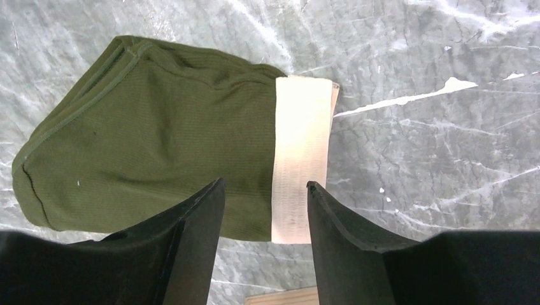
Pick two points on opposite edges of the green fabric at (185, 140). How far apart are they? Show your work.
Real size ≈ 18.0 cm
Edge pixels: (36, 128), (274, 148)
Apparent size = √((274 − 36)² + (148 − 128)²) = 239 px
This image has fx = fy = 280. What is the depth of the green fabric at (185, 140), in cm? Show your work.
Distance from the camera = focal length × real size / apparent size = 280 × 18.0 / 239 = 21.1 cm
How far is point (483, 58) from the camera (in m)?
0.181
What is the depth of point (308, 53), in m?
0.185
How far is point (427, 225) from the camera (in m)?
0.231
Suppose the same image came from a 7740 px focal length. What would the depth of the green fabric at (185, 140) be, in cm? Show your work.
Distance from the camera = focal length × real size / apparent size = 7740 × 18.0 / 239 = 582.9 cm
